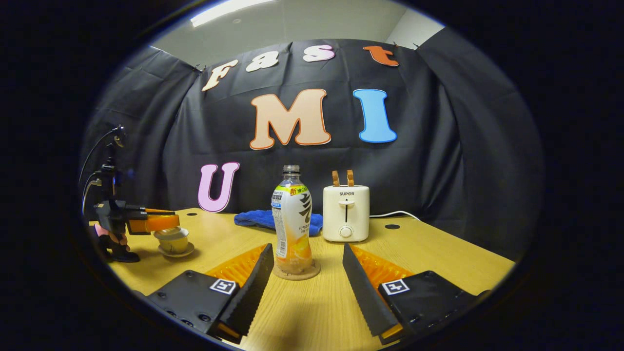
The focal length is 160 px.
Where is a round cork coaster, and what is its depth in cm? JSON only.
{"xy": [310, 272], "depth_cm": 22.9}
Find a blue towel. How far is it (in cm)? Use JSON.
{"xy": [259, 217], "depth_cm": 47.9}
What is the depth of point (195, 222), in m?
0.497
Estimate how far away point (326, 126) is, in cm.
61.1
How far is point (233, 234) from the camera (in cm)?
41.8
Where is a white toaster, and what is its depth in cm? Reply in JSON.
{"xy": [345, 199], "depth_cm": 36.5}
